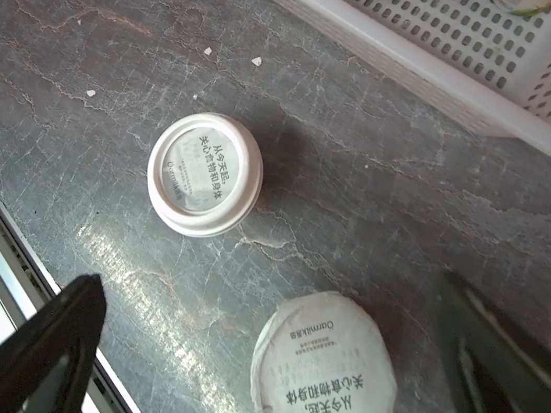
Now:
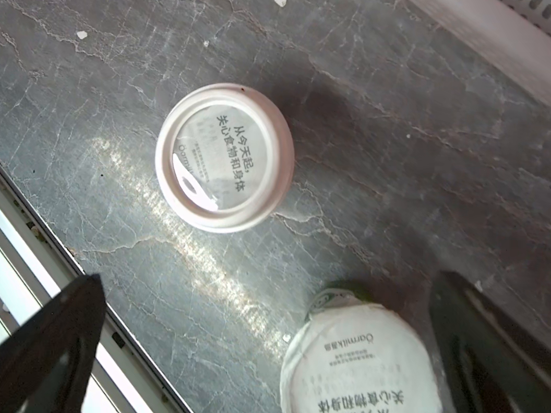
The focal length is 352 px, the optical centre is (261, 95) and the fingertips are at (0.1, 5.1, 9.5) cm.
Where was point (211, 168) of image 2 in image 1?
[193, 181]
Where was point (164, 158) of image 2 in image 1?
[155, 170]
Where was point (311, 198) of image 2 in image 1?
[285, 225]
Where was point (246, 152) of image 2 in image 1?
[223, 166]
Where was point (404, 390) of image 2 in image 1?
[363, 374]
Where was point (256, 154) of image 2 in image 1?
[231, 168]
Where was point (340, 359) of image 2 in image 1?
[305, 347]
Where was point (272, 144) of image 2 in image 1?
[243, 156]
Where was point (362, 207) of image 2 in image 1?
[331, 231]
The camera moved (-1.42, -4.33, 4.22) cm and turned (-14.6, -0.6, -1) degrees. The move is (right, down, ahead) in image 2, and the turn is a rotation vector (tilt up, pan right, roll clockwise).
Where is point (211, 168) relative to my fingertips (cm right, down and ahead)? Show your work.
Same point in image 1: (193, 181)
Lens distortion: small
Corrected for the turn = (193, 181) rotated by (14.6, 0.6, 1) degrees = (198, 88)
Parallax in y = 88 - 168 = -80 px
Pixels from centre = 88 - 95 = -7 px
Depth = (focal length * move down - pixels from centre * move ahead) / parallax = (352 * (-4.33) - (-7) * 4.22) / (-80) = (-1524.16 - (-29.54)) / (-80) = -1494.62 / (-80) = 18.7 cm
Right of the camera ≈ -2.7 cm
Down from the camera ≈ 3.6 cm
Offset = (right, down, depth) - fingertips = (-2.7, 3.6, 18.7) - (0.1, 5.1, 9.5) = (-2.8, -1.5, 9.2) cm
Between the fingers? no
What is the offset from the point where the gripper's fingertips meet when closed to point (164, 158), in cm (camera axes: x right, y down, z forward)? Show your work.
Same point in image 1: (155, 170)
Lens distortion: small
Corrected for the turn = (155, 170) rotated by (14.6, 0.6, 1) degrees = (161, 77)
Parallax in y = 77 - 158 = -81 px
Pixels from centre = 77 - 95 = -18 px
Depth = (focal length * move down - pixels from centre * move ahead) / parallax = (352 * (-4.33) - (-18) * 4.22) / (-81) = (-1524.16 - (-75.96)) / (-81) = -1448.2 / (-81) = 17.9 cm
Right of the camera ≈ -4.9 cm
Down from the camera ≈ 3.0 cm
Offset = (right, down, depth) - fingertips = (-4.9, 3.0, 17.9) - (0.1, 5.1, 9.5) = (-5.0, -2.1, 8.4) cm
Between the fingers? no
